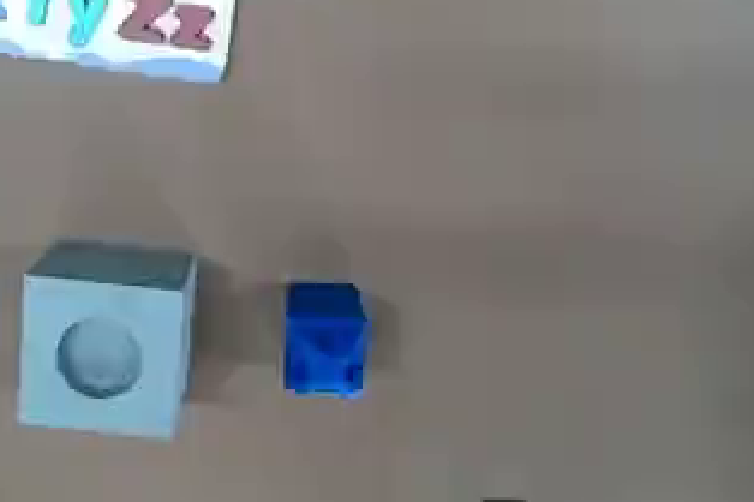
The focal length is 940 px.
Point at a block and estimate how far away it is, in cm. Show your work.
Position in the image: (104, 306)
Opposite edges: (98, 430), (113, 246)
Span in pixels = sqrt((113 - 98)^2 + (430 - 246)^2) = 185 px
Real span ≈ 11.1 cm
Depth = focal length * real span / span in pixels = 940 * 11.1 / 185 = 56.4 cm
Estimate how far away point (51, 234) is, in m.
0.594
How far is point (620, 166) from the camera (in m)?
0.575
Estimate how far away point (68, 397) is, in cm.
53.7
